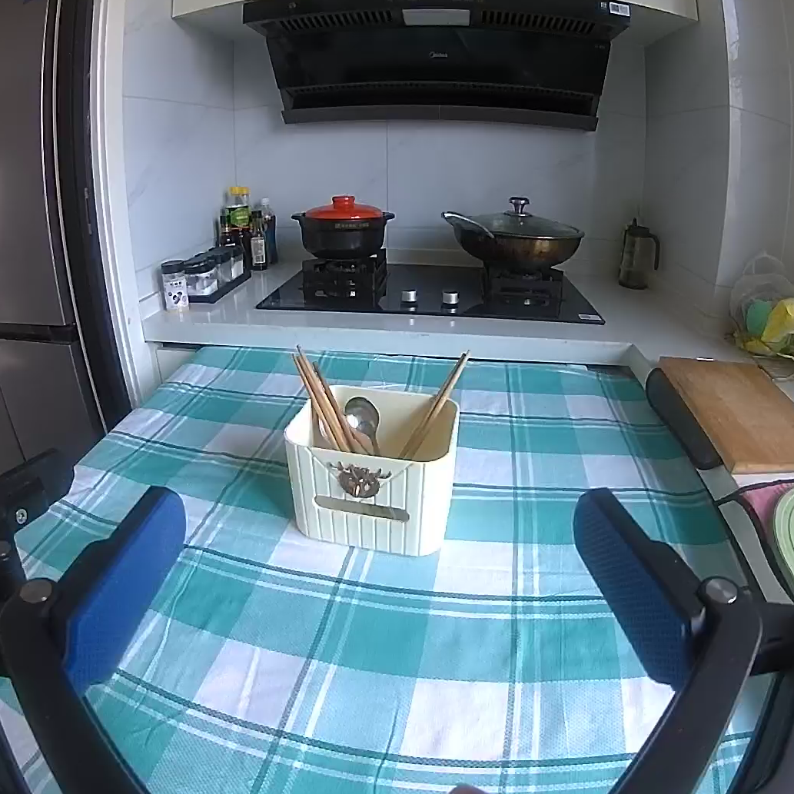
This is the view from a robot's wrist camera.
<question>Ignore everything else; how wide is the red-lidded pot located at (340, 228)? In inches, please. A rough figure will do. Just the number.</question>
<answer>8</answer>
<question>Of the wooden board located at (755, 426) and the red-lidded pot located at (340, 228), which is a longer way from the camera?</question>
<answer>red-lidded pot</answer>
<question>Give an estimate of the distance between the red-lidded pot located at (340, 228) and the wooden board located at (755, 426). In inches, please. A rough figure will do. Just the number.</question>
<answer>36</answer>
